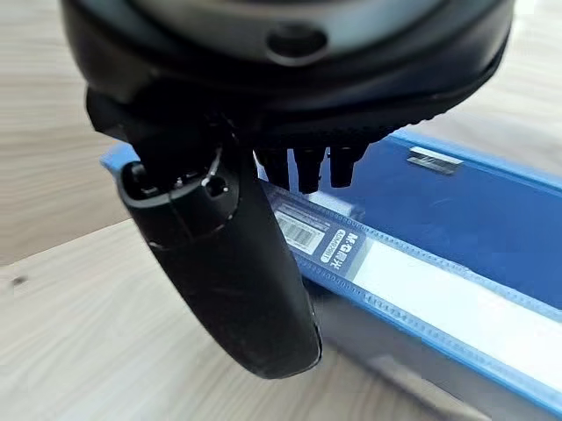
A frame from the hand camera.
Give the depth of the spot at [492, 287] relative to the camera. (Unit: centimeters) 11.3 centimeters
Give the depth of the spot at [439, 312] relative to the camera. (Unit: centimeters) 10.9 centimeters
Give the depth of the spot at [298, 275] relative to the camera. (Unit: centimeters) 9.2 centimeters
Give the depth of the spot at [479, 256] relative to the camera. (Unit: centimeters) 22.4 centimeters
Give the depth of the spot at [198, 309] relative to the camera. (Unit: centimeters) 7.6 centimeters
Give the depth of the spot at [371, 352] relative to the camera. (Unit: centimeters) 14.9 centimeters
